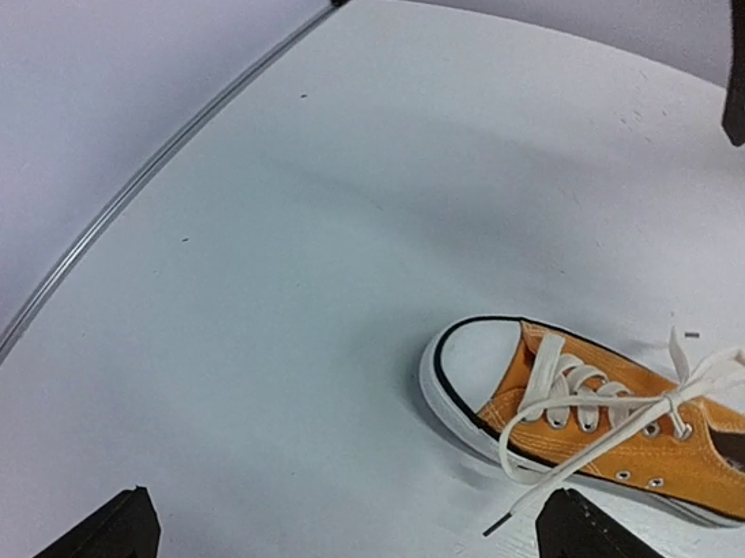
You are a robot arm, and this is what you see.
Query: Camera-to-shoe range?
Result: approx. 21.2 centimeters
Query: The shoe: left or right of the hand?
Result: right
